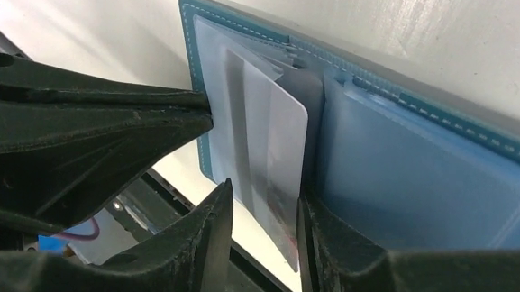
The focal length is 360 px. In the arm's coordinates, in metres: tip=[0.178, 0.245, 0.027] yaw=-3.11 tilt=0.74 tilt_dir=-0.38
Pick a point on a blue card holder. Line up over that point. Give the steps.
Blue card holder: at (424, 177)
Where the gripper would land: (265, 188)
Offset right in the image ≈ 0.059 m
Offset up in the image ≈ 0.034 m
Image right, in the arm's axes = (cos(yaw), sin(yaw)) = (cos(-3.11), sin(-3.11)) = (-1.000, -0.032)
Image up, in the arm's axes = (-sin(yaw), cos(yaw)) = (0.032, -1.000)
Move = offset right × image right + offset up × image up = 0.059 × (-1.000, -0.032) + 0.034 × (0.032, -1.000) = (-0.058, -0.036) m
Goal = tip + move = (0.178, 0.245) + (-0.058, -0.036) = (0.120, 0.209) m
Distance to move = √((-0.058)² + (-0.036)²) = 0.068 m
Already lined up (within 0.02 m)? 0.068 ≥ 0.02, so no
